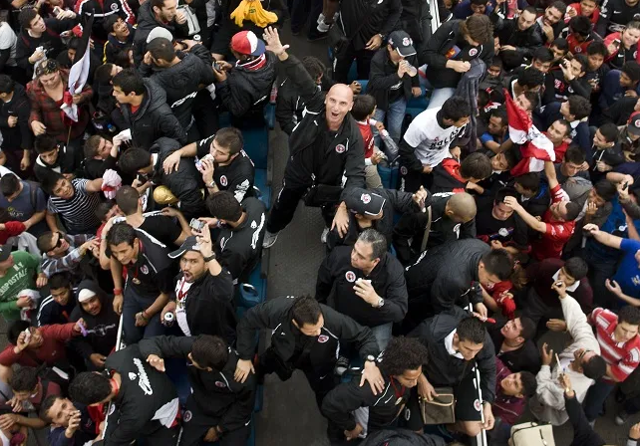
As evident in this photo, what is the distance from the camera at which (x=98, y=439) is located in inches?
183

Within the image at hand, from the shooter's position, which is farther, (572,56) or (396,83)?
(572,56)

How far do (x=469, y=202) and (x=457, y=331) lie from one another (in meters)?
1.12

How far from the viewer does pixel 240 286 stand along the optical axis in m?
5.75

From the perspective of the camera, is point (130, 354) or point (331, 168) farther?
point (331, 168)

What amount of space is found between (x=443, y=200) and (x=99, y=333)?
3126mm

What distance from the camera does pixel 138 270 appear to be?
521 centimetres

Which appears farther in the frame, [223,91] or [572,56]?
[572,56]

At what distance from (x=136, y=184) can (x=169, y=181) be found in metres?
0.52

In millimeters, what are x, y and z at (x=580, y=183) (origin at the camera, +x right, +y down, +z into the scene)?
(2588, -394, 6655)

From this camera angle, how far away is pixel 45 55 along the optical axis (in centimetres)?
740

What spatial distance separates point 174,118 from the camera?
19.7 feet

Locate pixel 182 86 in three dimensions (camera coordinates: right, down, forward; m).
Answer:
(-1.30, -1.30, 6.11)

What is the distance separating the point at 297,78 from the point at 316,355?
7.76 ft

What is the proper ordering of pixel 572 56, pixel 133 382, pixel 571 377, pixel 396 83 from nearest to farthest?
pixel 133 382 → pixel 571 377 → pixel 396 83 → pixel 572 56

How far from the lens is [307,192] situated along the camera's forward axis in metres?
6.13

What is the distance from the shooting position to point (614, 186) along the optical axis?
6553mm

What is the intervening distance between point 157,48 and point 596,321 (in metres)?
4.68

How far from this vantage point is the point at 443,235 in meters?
5.63

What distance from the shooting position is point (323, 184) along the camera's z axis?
5.97 meters

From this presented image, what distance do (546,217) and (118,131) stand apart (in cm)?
450

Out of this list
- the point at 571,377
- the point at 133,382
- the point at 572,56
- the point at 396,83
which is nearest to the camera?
the point at 133,382

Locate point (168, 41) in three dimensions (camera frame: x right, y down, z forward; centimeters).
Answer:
(-143, -172, 609)
